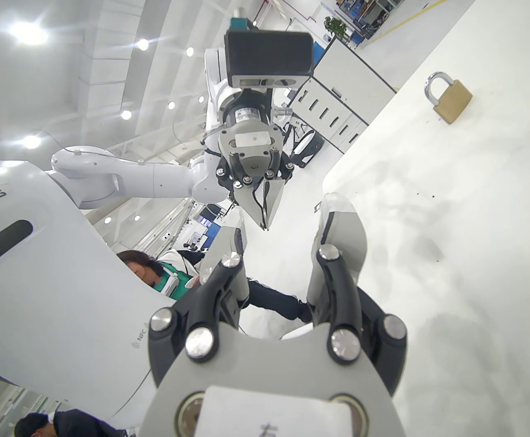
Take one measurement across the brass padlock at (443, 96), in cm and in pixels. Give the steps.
Actual span ≈ 4.4 cm
Endpoints: (432, 107), (459, 81)
Apparent span = √((459 − 432)² + (107 − 81)²) = 37 px
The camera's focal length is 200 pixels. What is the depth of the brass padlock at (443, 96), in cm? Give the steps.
Depth = focal length × actual span ÷ apparent span = 200 × 4.4 ÷ 37 = 23.8 cm
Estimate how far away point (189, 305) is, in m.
0.08
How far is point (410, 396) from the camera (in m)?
0.14
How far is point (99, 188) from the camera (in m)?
0.44
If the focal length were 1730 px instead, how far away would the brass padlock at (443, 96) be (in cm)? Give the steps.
Depth = focal length × actual span ÷ apparent span = 1730 × 4.4 ÷ 37 = 205.7 cm
